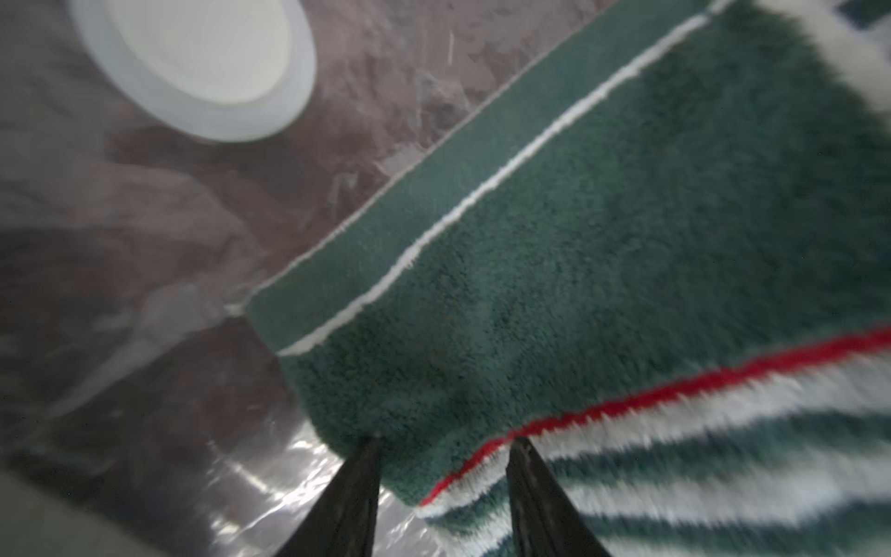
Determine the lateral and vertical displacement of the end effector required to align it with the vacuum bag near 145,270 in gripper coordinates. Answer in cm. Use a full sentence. The alignment correction needed for the vacuum bag near 145,270 in the gripper's own frame is 8.8 centimeters left and 4.8 centimeters up.
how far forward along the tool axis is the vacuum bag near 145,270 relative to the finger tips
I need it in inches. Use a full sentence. The forward offset of the vacuum bag near 145,270 from the gripper's fingertips along the gripper's axis is 0.8 inches.
